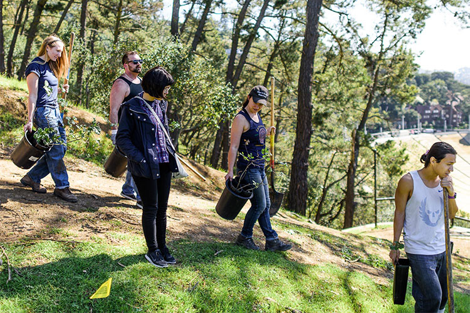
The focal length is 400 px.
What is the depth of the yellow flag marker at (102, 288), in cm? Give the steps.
Edge pixels: (111, 277), (91, 299)
True span across the view ≈ 22.5 cm
Apparent span = √((111 − 91)² + (299 − 277)²) = 30 px
Distance = focal length × true span ÷ apparent span = 400 × 22.5 ÷ 30 = 300.0 cm
